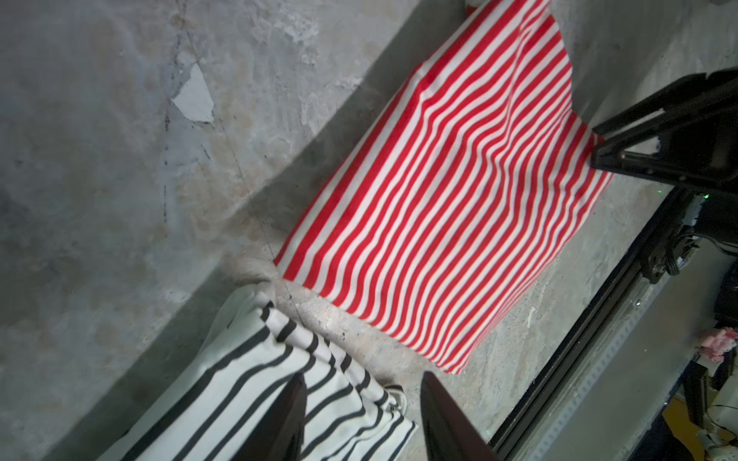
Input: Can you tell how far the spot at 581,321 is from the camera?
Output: 11.9 inches
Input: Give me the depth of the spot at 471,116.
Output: 6.2 inches
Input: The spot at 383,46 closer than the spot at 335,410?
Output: yes
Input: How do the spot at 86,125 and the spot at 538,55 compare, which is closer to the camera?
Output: the spot at 86,125
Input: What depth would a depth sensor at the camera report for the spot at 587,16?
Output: 7.3 inches
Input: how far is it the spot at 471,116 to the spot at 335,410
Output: 7.5 inches
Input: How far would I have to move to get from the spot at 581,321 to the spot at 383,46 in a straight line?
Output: 13.8 inches
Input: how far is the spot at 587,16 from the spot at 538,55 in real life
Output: 2.7 inches
